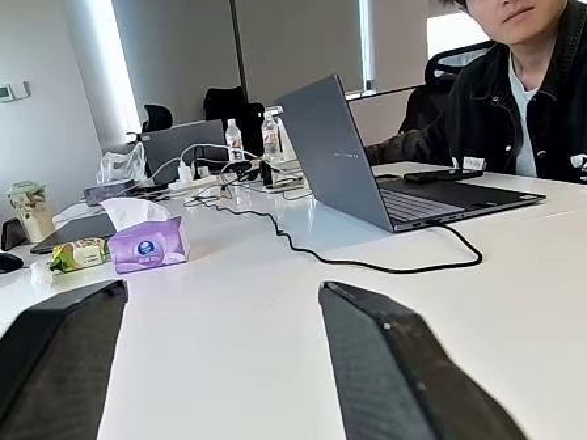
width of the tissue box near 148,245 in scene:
74 mm
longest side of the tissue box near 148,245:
127 mm
